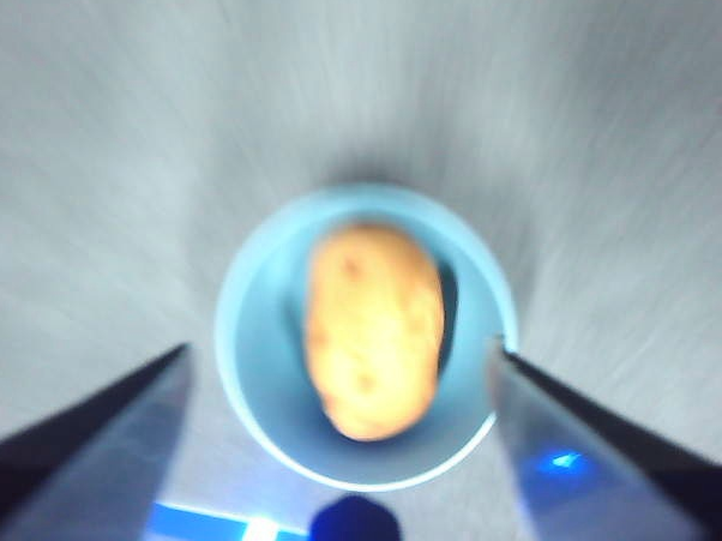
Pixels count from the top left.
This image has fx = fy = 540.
Query: How far is the potato laterally from where the fingertips are?
Result: 1.1 centimeters right
Query: Still short of the potato after the jaws advance 20 centimeters straight ahead? Reply YES or NO.
Result: NO
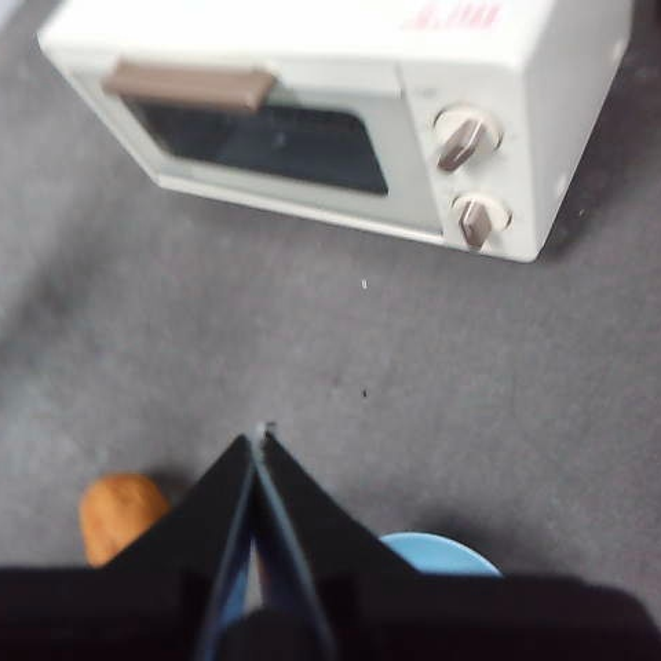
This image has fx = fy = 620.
Query: How far is the beige handle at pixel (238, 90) laterally from where the fingertips are?
Result: 1.2 centimeters left
Query: Still short of the beige handle after the jaws advance 10 centimeters straight ahead? Reply YES or NO.
Result: YES
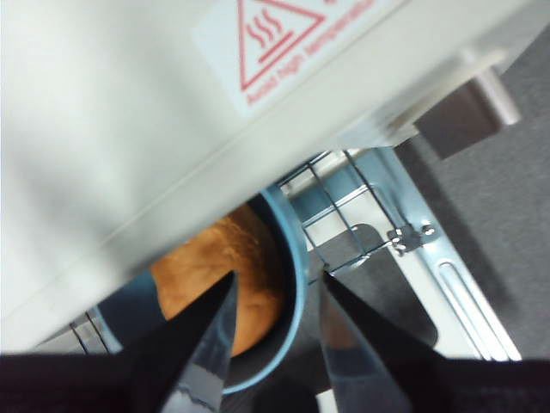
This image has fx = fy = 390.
Query: How far is the blue bowl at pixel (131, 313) laterally from where the fingertips are?
Result: 8.3 centimeters left
Query: Still short of the blue bowl after the jaws advance 8 centimeters straight ahead? Reply YES or NO.
Result: NO
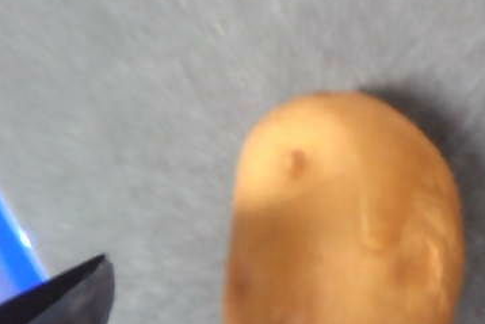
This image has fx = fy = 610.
Query: How far is the potato laterally from where the fingertips are?
Result: 0.3 centimeters right
